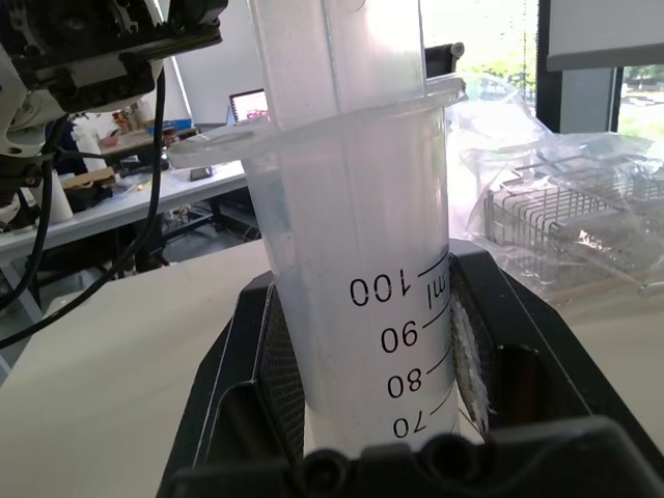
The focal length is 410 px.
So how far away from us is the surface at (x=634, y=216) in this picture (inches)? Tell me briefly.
From the viewpoint of this photo, the surface at (x=634, y=216) is 13.7 inches away.
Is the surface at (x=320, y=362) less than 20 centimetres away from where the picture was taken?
yes
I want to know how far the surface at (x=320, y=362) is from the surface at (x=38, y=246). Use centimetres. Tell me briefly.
Going straight from the surface at (x=320, y=362) to the surface at (x=38, y=246) covers 28.3 centimetres.
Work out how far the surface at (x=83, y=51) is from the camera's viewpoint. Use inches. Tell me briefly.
Looking through the camera, the surface at (x=83, y=51) is about 5.2 inches away.
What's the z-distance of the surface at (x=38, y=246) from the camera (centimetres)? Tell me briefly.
Along the camera's viewing axis, the surface at (x=38, y=246) is 28.0 centimetres out.
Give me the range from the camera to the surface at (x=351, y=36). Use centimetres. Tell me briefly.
The surface at (x=351, y=36) has a depth from the camera of 6.1 centimetres.
